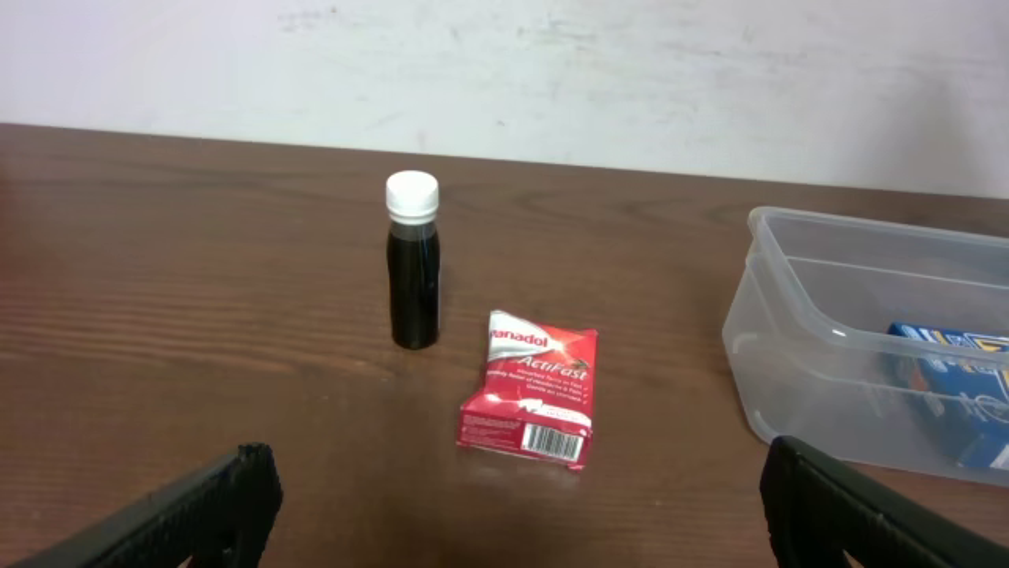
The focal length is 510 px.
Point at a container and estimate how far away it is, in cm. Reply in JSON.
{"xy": [819, 341], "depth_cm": 24.4}
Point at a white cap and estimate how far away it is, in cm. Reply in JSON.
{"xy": [413, 196], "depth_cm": 28.7}
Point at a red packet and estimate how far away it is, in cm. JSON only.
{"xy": [533, 406], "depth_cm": 26.7}
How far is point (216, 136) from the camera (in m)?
0.545
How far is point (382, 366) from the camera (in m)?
0.323
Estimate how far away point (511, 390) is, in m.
0.272
